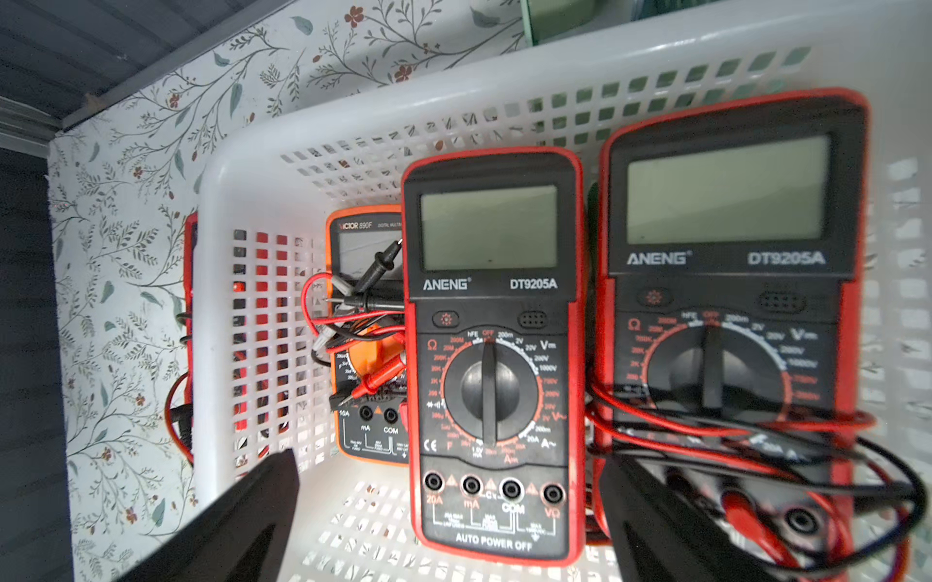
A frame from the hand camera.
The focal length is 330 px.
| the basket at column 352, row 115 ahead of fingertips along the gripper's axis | 12.7cm |
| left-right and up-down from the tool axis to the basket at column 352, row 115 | 5.3cm to the left / 8.6cm up |
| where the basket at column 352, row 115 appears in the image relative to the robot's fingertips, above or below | above |
